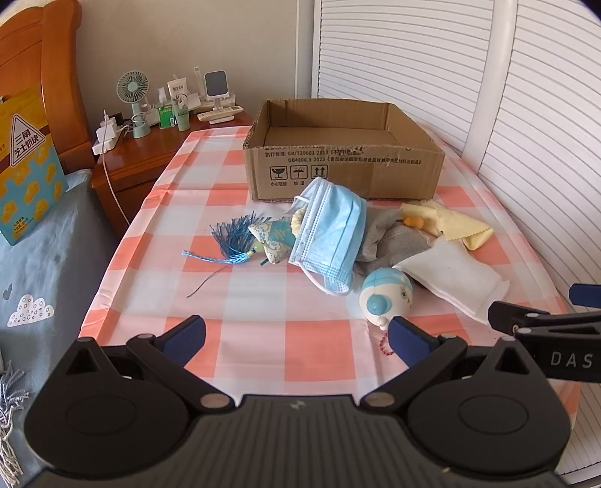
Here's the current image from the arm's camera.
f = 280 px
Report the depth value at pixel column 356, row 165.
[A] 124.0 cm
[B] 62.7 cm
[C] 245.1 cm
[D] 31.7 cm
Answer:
[D] 31.7 cm
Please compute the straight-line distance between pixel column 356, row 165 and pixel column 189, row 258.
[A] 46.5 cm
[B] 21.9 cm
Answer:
[B] 21.9 cm
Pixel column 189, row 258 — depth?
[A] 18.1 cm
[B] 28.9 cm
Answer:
[B] 28.9 cm
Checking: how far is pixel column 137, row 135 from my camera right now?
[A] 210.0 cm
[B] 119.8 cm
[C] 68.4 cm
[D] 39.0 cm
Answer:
[C] 68.4 cm
